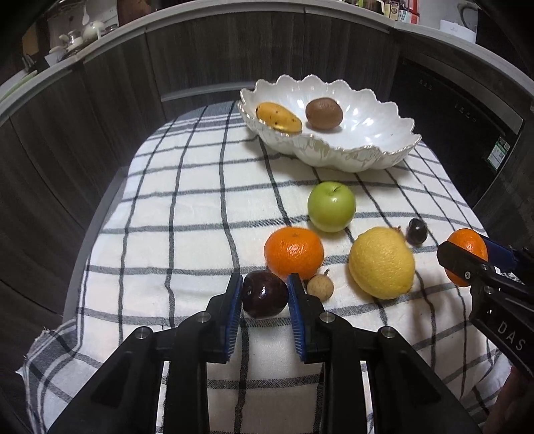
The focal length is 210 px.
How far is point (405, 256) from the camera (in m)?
0.127
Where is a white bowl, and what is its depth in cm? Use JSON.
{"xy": [373, 138], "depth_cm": 30.4}
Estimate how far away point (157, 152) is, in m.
0.297
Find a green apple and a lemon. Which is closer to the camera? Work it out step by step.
Green apple: pixel (330, 202), depth ≈ 17.5 cm
Lemon: pixel (380, 259), depth ≈ 13.1 cm
Comparison: 13.1 < 17.5
Answer: lemon
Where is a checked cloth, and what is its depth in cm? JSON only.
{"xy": [206, 193], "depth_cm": 23.5}
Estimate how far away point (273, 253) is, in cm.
15.4
